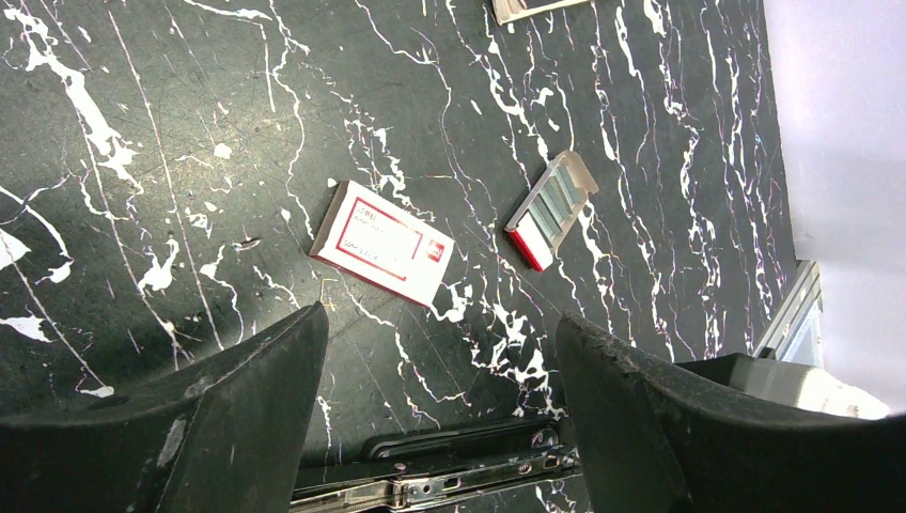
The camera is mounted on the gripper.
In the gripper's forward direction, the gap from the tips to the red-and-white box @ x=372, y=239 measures 6.8 cm.
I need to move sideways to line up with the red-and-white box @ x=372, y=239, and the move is 3.2 cm to the left.
